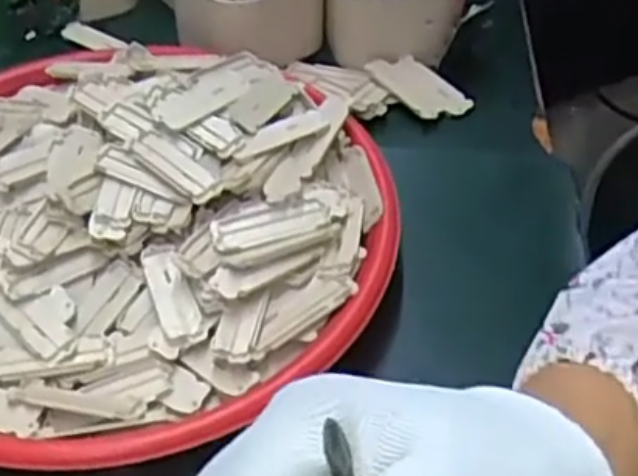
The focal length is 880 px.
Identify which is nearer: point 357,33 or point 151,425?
point 151,425

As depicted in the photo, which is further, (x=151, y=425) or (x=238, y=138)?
(x=238, y=138)

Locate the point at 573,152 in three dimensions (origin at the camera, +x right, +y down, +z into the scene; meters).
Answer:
(0.295, -0.100, 1.045)

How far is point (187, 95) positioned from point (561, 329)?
25.9cm

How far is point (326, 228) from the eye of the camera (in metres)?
0.44

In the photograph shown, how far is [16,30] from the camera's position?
60.2cm

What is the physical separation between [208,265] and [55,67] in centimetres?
19.3

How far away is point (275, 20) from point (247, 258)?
0.681ft

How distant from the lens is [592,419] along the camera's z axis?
0.857 feet

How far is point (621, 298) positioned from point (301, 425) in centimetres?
14.6

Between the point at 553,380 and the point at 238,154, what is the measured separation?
0.23 metres

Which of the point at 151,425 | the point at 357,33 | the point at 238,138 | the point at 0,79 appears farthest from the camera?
the point at 357,33

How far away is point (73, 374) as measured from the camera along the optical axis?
0.40 meters

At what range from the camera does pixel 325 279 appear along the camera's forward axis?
0.42m

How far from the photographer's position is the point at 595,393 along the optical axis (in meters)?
0.26

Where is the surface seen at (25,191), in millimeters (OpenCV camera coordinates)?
(-149, -24, 441)

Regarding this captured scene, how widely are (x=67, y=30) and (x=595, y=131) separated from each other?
2.110 feet

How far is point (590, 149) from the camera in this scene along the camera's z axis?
1.05 m

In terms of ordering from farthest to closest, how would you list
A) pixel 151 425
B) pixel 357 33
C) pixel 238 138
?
pixel 357 33
pixel 238 138
pixel 151 425

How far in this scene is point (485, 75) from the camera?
1.935 ft

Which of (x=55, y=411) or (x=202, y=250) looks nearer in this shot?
(x=55, y=411)

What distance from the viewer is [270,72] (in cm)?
51.6

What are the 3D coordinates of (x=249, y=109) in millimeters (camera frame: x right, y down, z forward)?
(-38, -70, 478)
